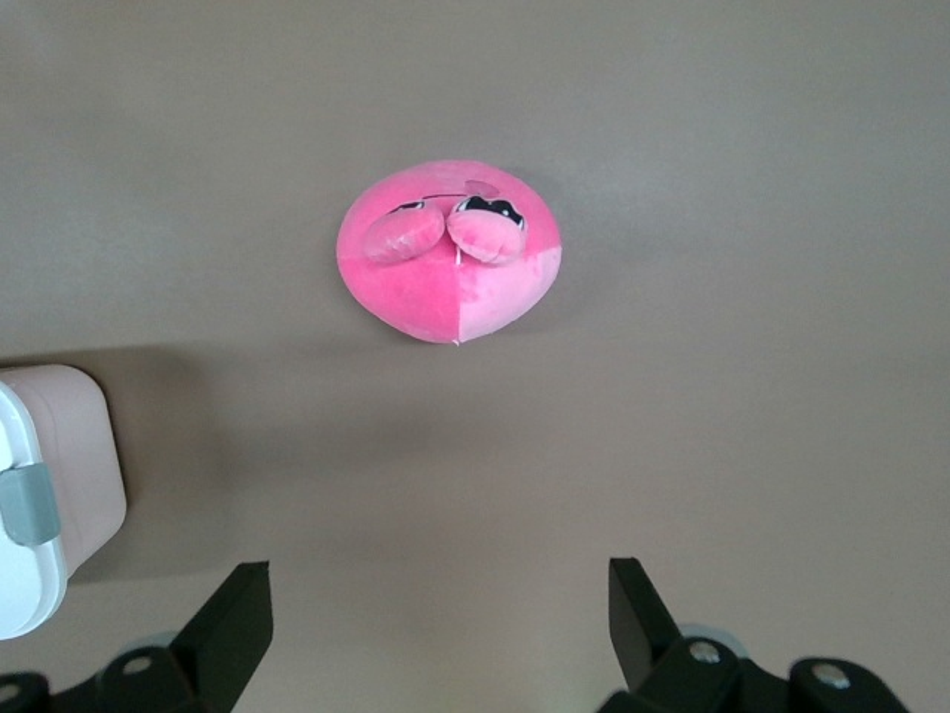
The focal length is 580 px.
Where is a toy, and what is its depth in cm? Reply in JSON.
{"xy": [450, 245], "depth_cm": 41.5}
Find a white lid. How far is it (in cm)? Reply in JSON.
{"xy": [31, 568], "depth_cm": 46.7}
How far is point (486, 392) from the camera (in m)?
0.593
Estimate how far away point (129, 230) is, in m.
0.570
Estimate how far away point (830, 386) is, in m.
0.584
